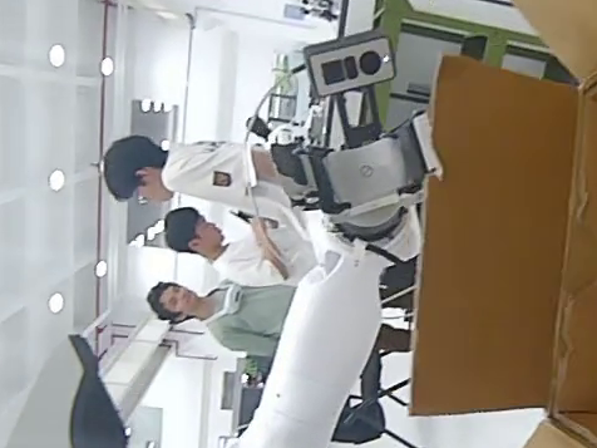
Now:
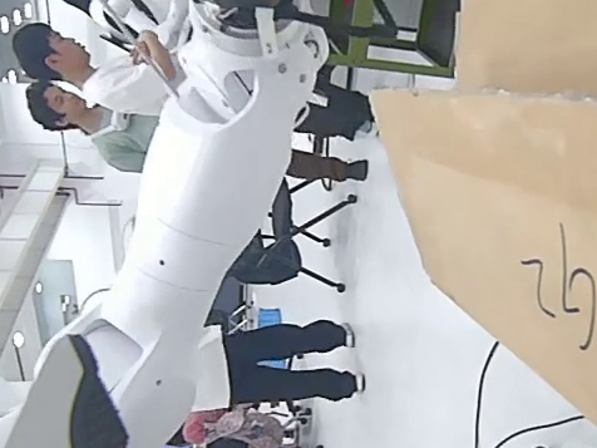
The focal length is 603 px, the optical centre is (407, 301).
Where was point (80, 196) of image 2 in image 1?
[181, 349]
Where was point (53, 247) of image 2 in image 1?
[148, 394]
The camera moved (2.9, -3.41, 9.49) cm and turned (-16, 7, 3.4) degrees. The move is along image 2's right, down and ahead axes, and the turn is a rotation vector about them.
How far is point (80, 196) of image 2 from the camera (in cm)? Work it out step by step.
Match in image 1: (181, 349)
Lens distortion: small
Corrected for the turn = (181, 349) rotated by (16, -7, -3.4) degrees = (86, 193)
Shift in x = 86 - 80 = 6 px, too small to triangulate
Depth: about 610.1 cm
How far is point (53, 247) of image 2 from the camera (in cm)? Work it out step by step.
Match in image 1: (148, 394)
Lens distortion: small
Corrected for the turn = (148, 394) rotated by (16, -7, -3.4) degrees = (59, 243)
Shift in x = 59 - 53 = 6 px, too small to triangulate
Depth: about 615.6 cm
